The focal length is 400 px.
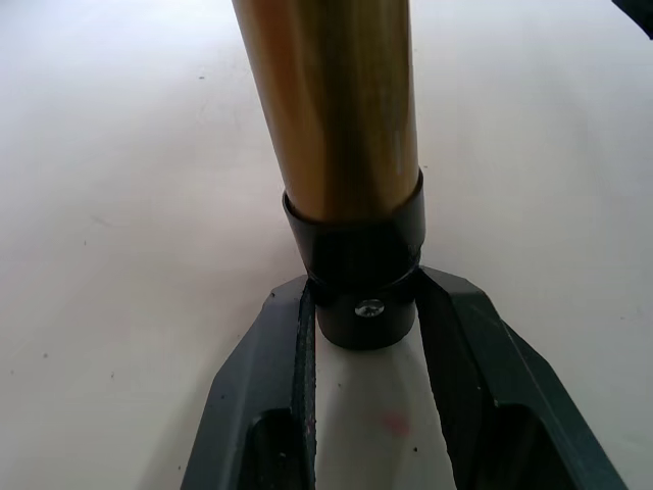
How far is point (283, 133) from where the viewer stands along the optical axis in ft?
0.21

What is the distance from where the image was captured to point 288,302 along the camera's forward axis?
0.255ft

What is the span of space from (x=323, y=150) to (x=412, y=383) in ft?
0.21

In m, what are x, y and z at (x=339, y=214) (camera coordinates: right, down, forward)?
(0.002, -0.005, 0.070)

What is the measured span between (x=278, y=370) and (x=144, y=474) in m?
0.05

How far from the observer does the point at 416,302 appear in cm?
9.4

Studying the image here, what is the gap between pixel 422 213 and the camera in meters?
0.08

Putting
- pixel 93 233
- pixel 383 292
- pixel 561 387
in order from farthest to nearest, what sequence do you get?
pixel 93 233 → pixel 383 292 → pixel 561 387

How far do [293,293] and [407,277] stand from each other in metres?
0.03

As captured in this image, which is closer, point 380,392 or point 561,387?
point 561,387

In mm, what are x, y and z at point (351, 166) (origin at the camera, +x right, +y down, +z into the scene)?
(4, -13, 64)

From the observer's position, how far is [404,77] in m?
0.06

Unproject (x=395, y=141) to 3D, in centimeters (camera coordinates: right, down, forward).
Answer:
(1.1, -1.7, 6.5)

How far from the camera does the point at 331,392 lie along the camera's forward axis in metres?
0.10

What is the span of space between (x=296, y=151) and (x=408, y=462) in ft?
0.23

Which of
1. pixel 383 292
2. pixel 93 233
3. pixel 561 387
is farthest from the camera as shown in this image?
pixel 93 233

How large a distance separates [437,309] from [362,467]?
0.124 ft

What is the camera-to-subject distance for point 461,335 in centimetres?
6.8

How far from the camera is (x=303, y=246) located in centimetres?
8.2

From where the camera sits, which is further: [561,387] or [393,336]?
[393,336]

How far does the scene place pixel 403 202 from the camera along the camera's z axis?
72 mm

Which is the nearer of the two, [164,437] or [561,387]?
[561,387]

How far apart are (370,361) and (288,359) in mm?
43
